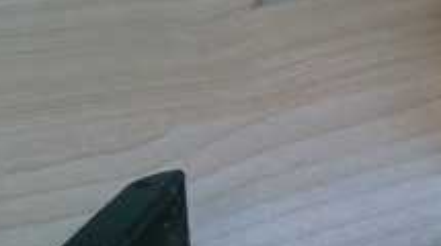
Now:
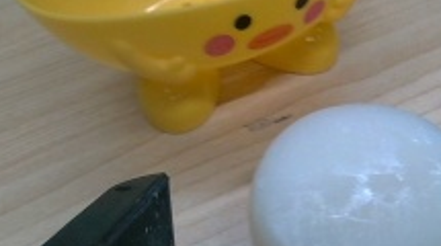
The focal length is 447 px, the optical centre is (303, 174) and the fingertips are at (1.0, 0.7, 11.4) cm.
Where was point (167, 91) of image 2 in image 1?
out of view
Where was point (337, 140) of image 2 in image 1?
out of view
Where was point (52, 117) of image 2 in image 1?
[379, 35]
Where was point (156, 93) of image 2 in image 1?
out of view
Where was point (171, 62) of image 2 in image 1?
out of view
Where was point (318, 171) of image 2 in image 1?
out of view
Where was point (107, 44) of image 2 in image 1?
out of view
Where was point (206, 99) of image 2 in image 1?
out of view
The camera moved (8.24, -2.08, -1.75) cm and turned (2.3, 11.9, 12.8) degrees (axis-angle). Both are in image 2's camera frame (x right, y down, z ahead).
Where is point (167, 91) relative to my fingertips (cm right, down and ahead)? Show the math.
Match in image 1: out of view, so can't triangulate
Depth by eye ≈ 16.3 cm
Right of the camera = (x - centre x) · depth / focal length = (167 - 303) · 16.3 / 447 = -5.0 cm
Down from the camera = (y - centre y) · depth / focal length = (91 - 174) · 16.3 / 447 = -3.0 cm
From the fingertips = (right, down, depth) - fingertips = (-5.0, -3.0, 16.3) - (1.0, 0.7, 11.4) = (-6.0, -3.7, 4.9) cm
If I closed now, would that point be between the fingertips? no
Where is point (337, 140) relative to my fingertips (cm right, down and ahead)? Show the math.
Match in image 1: out of view, so can't triangulate
Depth by eye ≈ 12.0 cm
Right of the camera = (x - centre x) · depth / focal length = (337 - 303) · 12.0 / 447 = 0.9 cm
Down from the camera = (y - centre y) · depth / focal length = (140 - 174) · 12.0 / 447 = -0.9 cm
From the fingertips = (right, down, depth) - fingertips = (0.9, -0.9, 12.0) - (1.0, 0.7, 11.4) = (-0.1, -1.6, 0.6) cm
If I closed now, would that point be between the fingertips? maybe
